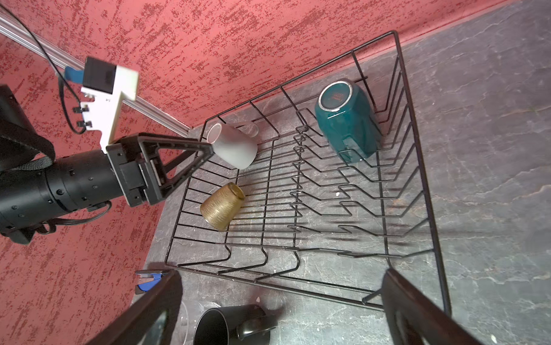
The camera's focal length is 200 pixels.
How far does the point at (282, 214) lie from the point of view of this shot?
432 millimeters.
Give the depth of the point at (74, 289) relative to the camera.
615 millimeters.
For this image, determine the depth of the grey mug at (234, 147).
468 millimeters.
Compute the depth of the point at (296, 225) in camera coordinates.
392 millimeters.
Which one's further back, the point at (245, 191) or the point at (443, 248)?
The point at (245, 191).
